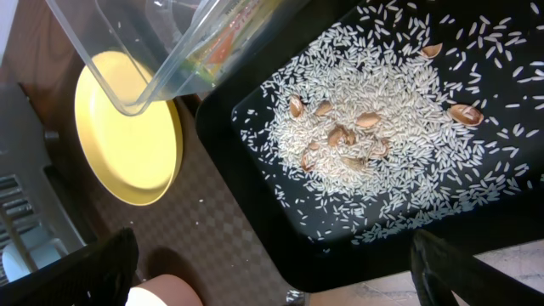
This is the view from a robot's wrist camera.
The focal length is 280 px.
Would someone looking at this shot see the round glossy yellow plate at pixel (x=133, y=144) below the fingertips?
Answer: No.
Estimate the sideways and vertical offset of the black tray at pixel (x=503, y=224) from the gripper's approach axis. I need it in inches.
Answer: Shift 5.9 in right and 1.7 in down.
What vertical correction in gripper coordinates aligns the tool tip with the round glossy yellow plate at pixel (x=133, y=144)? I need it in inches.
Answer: Go 2.6 in down.
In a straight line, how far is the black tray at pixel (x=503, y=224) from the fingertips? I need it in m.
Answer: It's 0.170 m.
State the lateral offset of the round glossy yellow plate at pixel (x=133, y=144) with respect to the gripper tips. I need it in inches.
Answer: Around 6.9 in left.
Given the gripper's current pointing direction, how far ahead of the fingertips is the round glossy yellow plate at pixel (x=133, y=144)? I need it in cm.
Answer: I'd say 25.0 cm.
